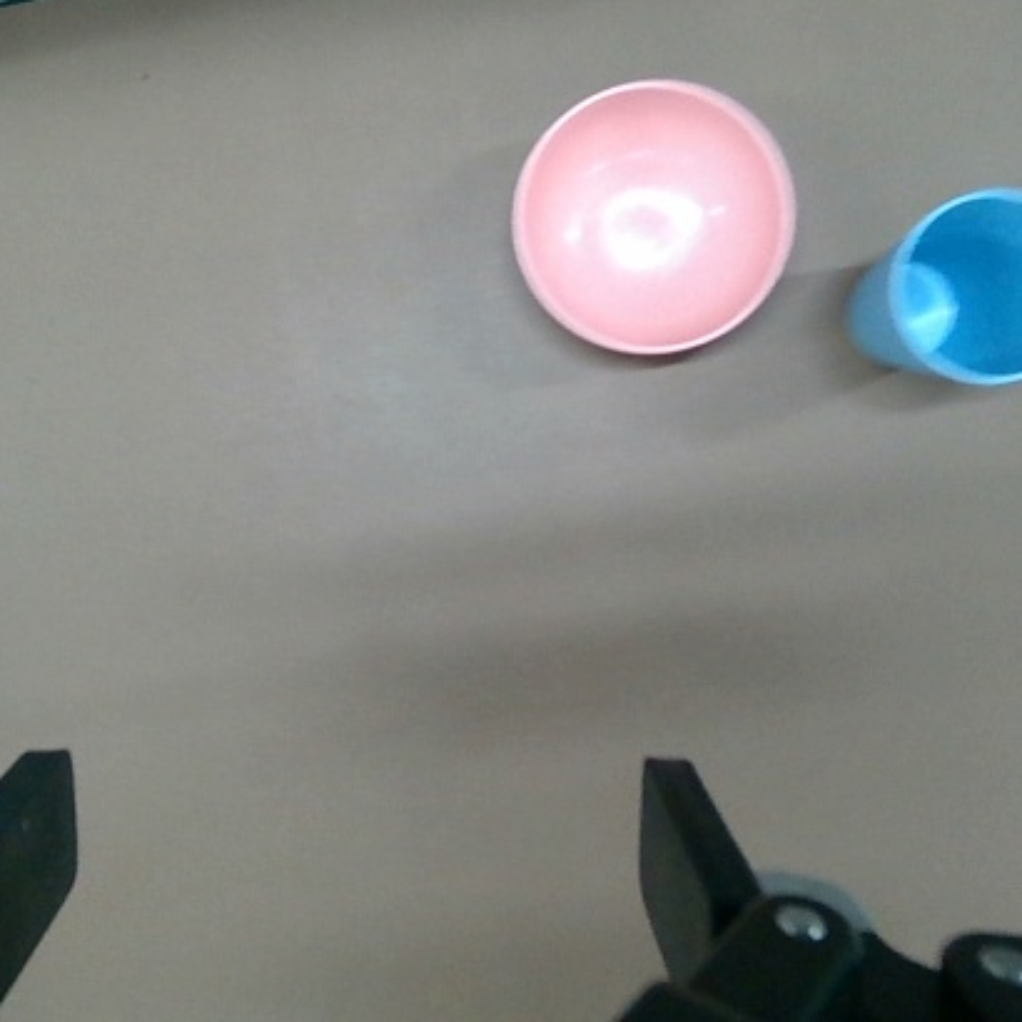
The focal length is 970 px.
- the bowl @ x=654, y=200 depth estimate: 52.0 centimeters
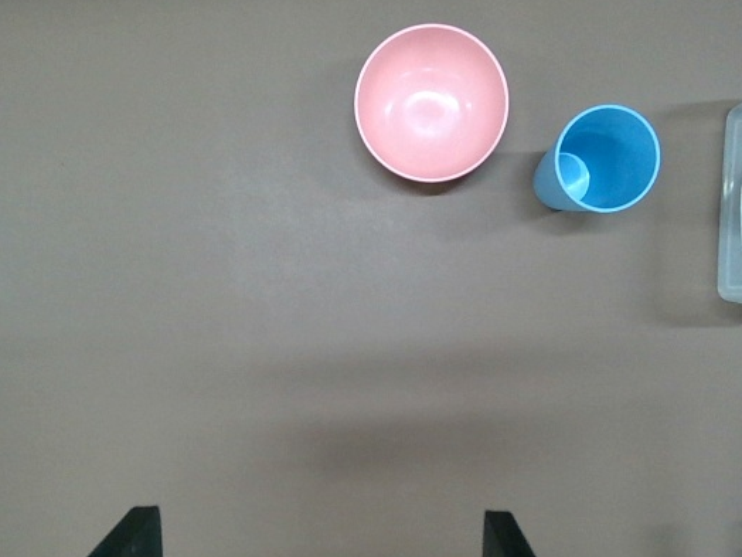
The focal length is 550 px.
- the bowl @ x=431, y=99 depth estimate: 52.0 centimeters
